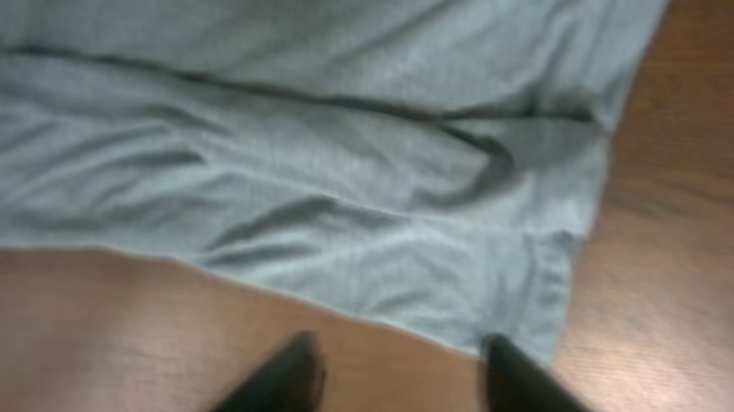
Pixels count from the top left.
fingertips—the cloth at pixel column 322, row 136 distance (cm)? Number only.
13.7
